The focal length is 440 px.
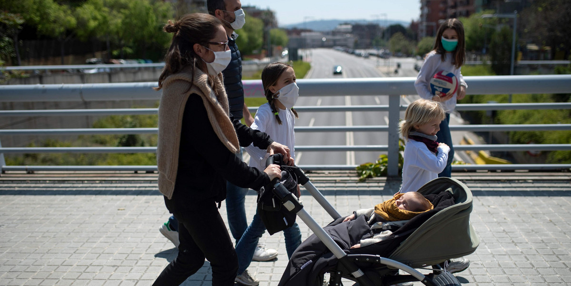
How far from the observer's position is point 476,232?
4.22 metres

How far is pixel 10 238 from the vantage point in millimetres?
4445

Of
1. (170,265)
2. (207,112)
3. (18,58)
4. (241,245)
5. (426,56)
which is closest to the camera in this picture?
(207,112)

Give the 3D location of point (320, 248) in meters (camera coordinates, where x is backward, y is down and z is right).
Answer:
(-2.54, 0.61, 0.21)

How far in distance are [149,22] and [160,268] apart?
56.6 metres

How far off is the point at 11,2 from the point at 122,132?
1342 inches

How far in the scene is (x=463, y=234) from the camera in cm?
241

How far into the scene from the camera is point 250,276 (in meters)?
3.45

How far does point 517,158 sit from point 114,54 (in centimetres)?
4904

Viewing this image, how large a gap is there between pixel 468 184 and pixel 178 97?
14.6 feet

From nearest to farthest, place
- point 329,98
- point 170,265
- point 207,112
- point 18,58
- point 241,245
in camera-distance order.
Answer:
point 207,112
point 170,265
point 241,245
point 18,58
point 329,98

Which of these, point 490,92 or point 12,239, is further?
point 490,92

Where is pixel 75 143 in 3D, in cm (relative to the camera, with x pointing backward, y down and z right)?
(-2639, 4, -1270)

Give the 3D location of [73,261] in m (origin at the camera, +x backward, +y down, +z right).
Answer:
(-3.91, 1.07, -1.90)

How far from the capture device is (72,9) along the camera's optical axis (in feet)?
154

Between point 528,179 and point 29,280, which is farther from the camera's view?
point 528,179

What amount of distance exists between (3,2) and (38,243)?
34045 millimetres

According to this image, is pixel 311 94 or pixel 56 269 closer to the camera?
pixel 56 269

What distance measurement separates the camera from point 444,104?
13.6 ft

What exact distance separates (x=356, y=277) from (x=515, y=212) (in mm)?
3066

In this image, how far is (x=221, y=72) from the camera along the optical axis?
2945 mm

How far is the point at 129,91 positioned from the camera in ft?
18.8

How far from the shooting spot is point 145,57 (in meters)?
62.2
